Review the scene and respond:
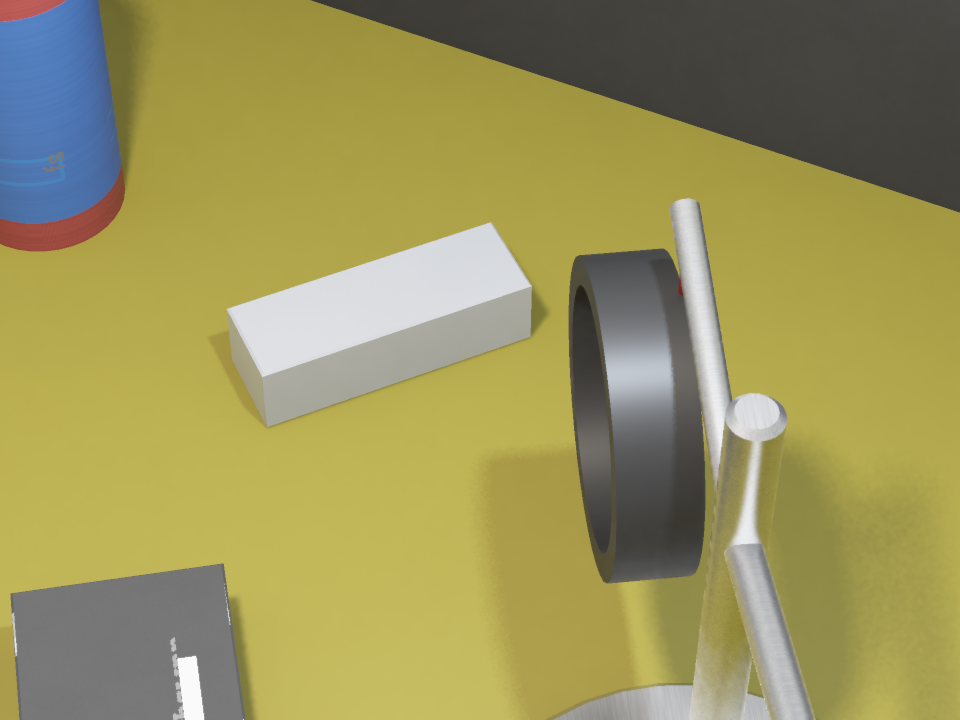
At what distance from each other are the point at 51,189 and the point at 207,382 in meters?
0.091

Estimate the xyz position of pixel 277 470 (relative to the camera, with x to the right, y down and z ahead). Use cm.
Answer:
(-6.9, 3.8, 87.9)

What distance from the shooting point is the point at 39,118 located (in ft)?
2.937

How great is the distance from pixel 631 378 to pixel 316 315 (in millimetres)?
224

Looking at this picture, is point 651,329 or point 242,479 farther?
point 242,479

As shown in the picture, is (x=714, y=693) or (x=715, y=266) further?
(x=715, y=266)

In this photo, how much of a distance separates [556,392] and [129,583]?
0.173 meters

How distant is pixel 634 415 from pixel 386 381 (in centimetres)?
22.9

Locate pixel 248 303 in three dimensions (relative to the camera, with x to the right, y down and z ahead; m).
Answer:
(-0.080, -0.019, 0.890)

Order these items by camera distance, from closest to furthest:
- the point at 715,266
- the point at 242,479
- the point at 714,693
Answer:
the point at 714,693
the point at 242,479
the point at 715,266

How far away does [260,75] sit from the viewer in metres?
1.005

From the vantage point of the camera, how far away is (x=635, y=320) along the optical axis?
692 millimetres

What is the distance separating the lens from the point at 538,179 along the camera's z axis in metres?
0.969

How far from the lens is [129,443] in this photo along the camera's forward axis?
88.6 centimetres

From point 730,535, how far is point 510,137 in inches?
15.26

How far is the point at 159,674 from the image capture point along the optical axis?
79.2cm

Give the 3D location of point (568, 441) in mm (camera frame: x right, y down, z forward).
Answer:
(30, 28, 888)

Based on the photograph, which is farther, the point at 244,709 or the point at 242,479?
the point at 242,479

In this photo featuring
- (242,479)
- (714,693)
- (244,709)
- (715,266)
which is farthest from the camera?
(715,266)

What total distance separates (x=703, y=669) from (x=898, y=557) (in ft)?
0.675

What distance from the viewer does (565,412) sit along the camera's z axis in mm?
896

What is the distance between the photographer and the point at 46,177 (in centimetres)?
91.7

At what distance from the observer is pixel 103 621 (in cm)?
80.4
